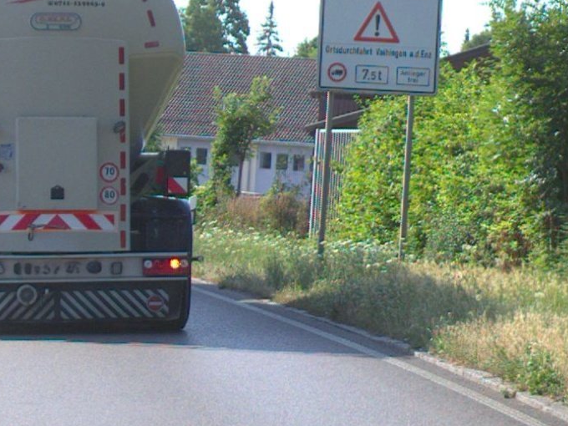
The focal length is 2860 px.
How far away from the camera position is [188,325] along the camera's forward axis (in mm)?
26276

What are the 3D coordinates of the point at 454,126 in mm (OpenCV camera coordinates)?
(2428, -1219, 40795)

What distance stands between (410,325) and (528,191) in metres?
11.4

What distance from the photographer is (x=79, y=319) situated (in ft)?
84.7

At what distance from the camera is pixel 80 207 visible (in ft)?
84.3

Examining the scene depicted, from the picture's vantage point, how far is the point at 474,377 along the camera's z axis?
20.8m

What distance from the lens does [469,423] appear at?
17.3 metres

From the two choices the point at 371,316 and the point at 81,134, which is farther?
the point at 371,316

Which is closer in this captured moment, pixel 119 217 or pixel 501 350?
pixel 501 350

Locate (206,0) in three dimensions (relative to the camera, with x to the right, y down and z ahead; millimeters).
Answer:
(-721, -1959, 26594)

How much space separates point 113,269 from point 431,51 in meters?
10.4

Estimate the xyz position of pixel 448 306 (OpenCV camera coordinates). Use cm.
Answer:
(144, 81, 2499)

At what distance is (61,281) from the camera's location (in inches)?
1012

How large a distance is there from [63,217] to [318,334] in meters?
2.56

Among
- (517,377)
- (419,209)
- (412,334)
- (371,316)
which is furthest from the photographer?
(419,209)

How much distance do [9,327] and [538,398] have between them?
8878mm

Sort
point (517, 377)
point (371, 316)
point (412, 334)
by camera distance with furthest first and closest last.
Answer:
point (371, 316) → point (412, 334) → point (517, 377)

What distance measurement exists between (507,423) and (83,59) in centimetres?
962

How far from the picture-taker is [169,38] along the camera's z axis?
2619 centimetres

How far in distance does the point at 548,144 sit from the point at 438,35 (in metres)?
1.93

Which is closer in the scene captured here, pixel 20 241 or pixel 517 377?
pixel 517 377

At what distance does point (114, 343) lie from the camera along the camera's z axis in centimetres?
2469

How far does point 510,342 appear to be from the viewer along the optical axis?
69.8ft
